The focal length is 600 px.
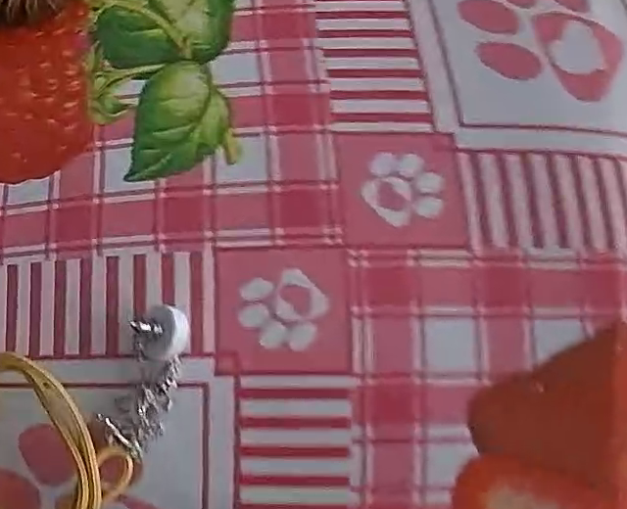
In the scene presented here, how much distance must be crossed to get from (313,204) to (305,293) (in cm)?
2.1

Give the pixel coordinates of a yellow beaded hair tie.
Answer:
(26, 460)

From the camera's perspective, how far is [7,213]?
0.139 metres

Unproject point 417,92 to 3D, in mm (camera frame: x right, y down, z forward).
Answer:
(28, -41, 147)

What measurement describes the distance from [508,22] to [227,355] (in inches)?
4.64

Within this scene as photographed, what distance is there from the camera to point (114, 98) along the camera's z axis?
0.147 meters

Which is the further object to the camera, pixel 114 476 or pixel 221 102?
pixel 221 102

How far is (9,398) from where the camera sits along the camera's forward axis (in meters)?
0.128

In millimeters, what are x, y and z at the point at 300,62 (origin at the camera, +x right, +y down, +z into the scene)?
(-1, -49, 149)

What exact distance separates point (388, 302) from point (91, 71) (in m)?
0.096

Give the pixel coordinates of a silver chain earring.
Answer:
(154, 372)

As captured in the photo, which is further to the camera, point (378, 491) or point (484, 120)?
point (484, 120)

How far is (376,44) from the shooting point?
15.1 cm

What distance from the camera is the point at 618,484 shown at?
124 mm

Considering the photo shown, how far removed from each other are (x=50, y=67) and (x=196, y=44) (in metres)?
0.040

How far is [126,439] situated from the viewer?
0.125 m

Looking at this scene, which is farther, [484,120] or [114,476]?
[484,120]

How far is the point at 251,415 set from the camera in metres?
0.128

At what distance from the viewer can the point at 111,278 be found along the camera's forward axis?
135 mm
